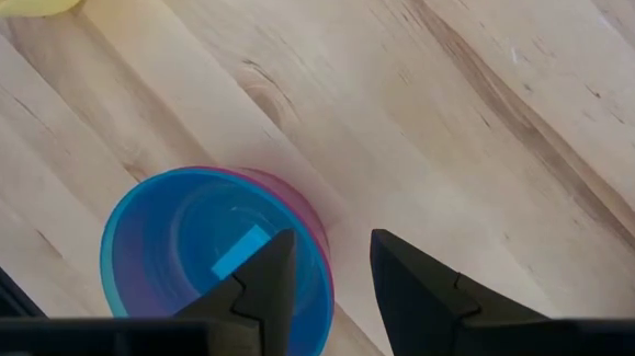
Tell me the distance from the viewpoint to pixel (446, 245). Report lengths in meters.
0.187 meters or so.
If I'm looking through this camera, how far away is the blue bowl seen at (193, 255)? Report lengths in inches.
That's 8.3 inches.
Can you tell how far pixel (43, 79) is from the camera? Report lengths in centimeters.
I'd say 21.4 centimeters.
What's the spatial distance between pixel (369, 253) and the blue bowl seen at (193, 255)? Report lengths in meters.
Just about 0.104 meters.
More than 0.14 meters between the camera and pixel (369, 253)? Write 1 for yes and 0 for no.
1
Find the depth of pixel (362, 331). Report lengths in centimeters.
Maybe 20.8 centimeters.
